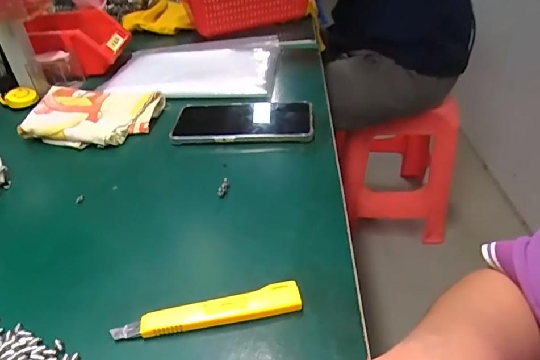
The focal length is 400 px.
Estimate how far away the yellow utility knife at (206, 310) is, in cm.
28.6
